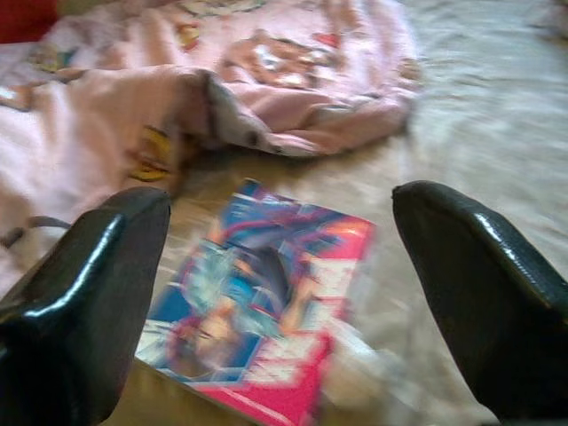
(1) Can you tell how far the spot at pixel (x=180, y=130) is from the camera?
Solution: 0.378 meters
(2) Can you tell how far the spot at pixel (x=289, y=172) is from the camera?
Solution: 0.426 meters
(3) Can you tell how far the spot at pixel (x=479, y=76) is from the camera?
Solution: 0.594 meters
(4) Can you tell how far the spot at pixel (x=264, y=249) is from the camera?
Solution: 0.336 meters
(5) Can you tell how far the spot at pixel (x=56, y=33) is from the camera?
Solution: 0.669 meters
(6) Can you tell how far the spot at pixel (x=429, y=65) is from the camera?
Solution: 0.624 meters
